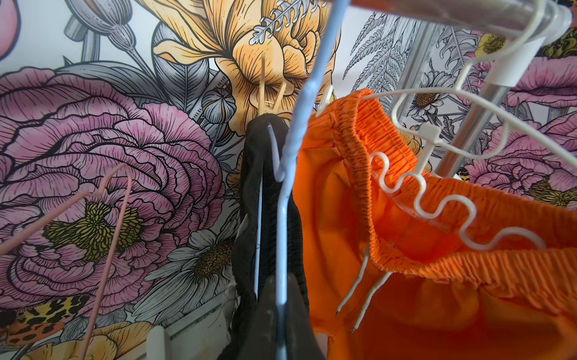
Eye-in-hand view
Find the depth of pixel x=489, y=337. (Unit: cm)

Close to 16.7 cm.

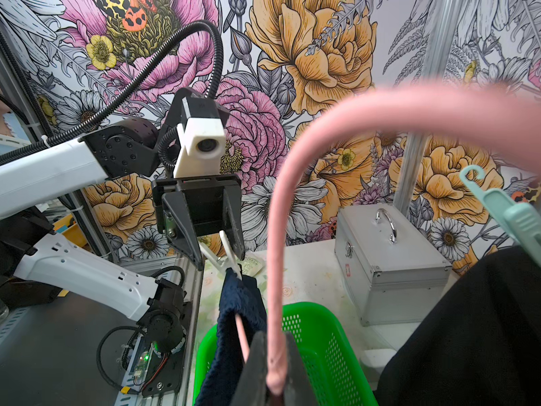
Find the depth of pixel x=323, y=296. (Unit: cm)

Close to 58.9 cm.

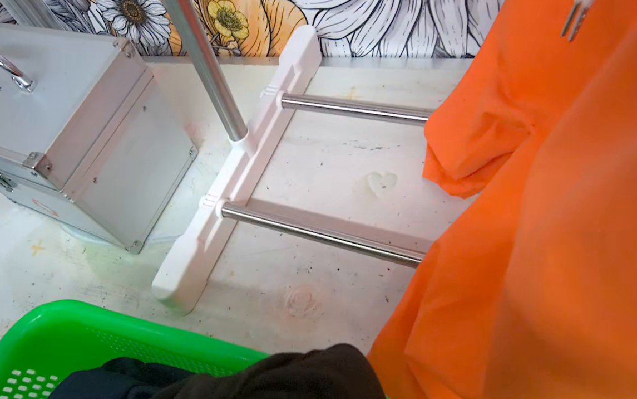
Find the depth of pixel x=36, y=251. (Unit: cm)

Close to 47.3 cm.

